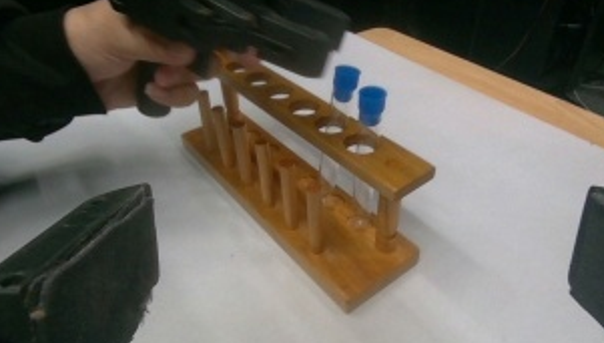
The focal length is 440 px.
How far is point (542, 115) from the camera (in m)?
0.490

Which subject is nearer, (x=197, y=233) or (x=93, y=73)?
(x=93, y=73)

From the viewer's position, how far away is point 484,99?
484mm

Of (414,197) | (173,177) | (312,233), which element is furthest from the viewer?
(173,177)

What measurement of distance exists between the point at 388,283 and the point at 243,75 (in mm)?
199

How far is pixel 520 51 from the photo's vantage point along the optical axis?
1.459 metres

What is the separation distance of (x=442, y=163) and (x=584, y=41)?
136.9cm

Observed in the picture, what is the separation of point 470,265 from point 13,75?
0.329 m

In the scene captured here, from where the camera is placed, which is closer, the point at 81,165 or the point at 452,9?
the point at 81,165

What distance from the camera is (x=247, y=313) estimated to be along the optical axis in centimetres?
27.9

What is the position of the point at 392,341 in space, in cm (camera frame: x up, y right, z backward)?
(-10.3, 5.5, -25.9)

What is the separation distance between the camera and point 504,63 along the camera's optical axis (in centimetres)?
149.9

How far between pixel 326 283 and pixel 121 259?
0.220 meters

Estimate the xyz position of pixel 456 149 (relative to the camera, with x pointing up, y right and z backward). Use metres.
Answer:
(0.021, 0.148, -0.412)

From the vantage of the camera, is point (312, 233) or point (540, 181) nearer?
point (312, 233)

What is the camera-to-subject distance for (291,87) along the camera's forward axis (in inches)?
13.30

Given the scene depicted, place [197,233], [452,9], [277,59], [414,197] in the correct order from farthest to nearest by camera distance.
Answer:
1. [452,9]
2. [414,197]
3. [197,233]
4. [277,59]

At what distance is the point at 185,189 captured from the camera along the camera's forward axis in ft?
1.245

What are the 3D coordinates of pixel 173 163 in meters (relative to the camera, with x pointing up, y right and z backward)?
(0.007, -0.119, -0.410)

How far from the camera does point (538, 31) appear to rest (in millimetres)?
1432

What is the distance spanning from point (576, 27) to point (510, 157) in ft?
4.727

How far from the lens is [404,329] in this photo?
0.869 feet

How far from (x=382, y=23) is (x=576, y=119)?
4.211 feet
